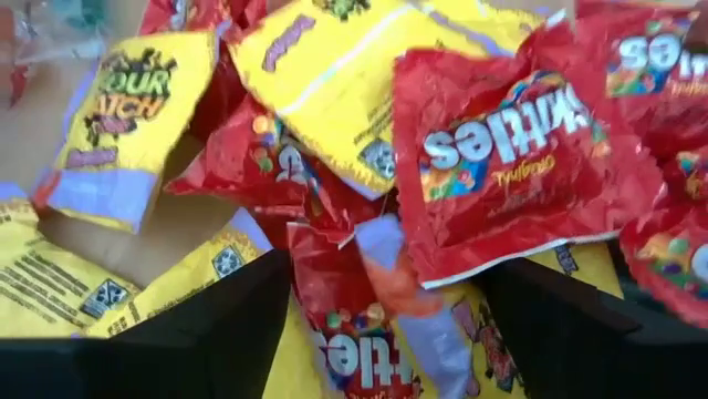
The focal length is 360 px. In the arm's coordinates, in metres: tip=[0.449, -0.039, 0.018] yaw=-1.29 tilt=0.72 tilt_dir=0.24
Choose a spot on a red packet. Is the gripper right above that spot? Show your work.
Red packet: pixel (336, 331)
Going straight down, the gripper lands at: (390, 265)
Gap right in the picture ≈ -0.016 m
Gap up in the picture ≈ -0.018 m
Picture right, in the arm's axes = (cos(yaw), sin(yaw)) = (cos(-1.29), sin(-1.29)) = (0.277, -0.961)
Picture up, in the arm's axes = (-sin(yaw), cos(yaw)) = (0.961, 0.277)
Move = gap right * picture right + gap up * picture up = -0.016 * (0.277, -0.961) + (-0.018) * (0.961, 0.277) = (-0.022, 0.010) m
Goal = tip + move = (0.449, -0.039) + (-0.022, 0.010) = (0.427, -0.029) m
Length of the move = sqrt((-0.022)^2 + 0.010^2) = 0.024 m
Lined up (within 0.02 m)? 0.024 >= 0.02, so no
